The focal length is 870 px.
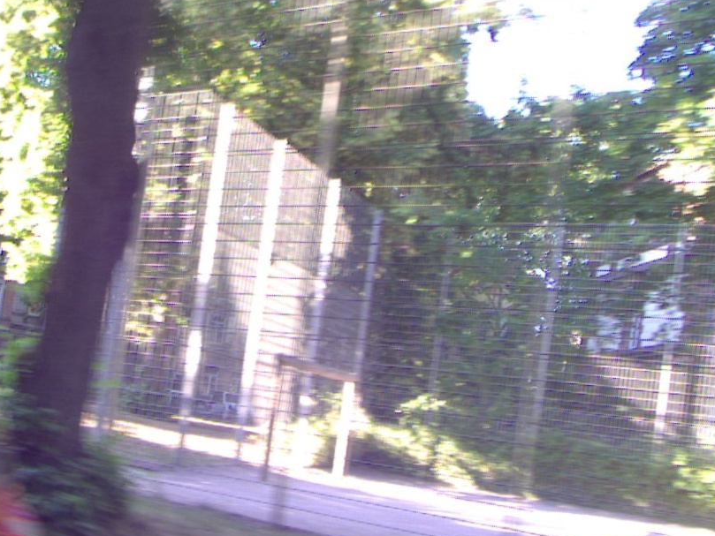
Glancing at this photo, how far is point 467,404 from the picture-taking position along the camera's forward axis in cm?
2069

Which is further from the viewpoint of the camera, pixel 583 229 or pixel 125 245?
pixel 583 229

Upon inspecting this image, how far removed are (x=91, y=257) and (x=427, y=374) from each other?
17.5 meters

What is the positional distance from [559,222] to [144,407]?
54.9 feet

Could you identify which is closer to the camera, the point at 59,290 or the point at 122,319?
the point at 59,290

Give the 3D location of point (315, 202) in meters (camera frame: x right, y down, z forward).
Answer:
(-0.49, -0.69, 9.91)

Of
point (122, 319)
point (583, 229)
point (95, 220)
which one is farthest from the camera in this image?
point (122, 319)

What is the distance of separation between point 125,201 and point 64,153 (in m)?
0.59

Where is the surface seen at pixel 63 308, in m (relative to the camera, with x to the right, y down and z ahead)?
(-2.46, 0.31, 7.08)

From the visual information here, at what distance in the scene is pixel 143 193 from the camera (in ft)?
23.2

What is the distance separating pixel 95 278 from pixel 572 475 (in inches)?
586

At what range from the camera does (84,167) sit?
6790 mm

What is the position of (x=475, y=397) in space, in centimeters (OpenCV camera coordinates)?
(273, 295, 2083)

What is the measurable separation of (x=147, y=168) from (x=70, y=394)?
1.96 m

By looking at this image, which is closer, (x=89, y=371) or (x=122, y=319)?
(x=89, y=371)

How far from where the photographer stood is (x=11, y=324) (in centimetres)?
5920

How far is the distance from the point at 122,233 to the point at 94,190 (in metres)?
0.42

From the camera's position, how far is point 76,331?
7.10 m

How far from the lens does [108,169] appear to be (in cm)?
681

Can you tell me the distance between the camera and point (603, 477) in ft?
62.6

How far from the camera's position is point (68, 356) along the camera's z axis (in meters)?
7.15

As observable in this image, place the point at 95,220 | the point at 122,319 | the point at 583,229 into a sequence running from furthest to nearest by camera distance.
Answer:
the point at 122,319
the point at 583,229
the point at 95,220

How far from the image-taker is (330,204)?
9.83 meters
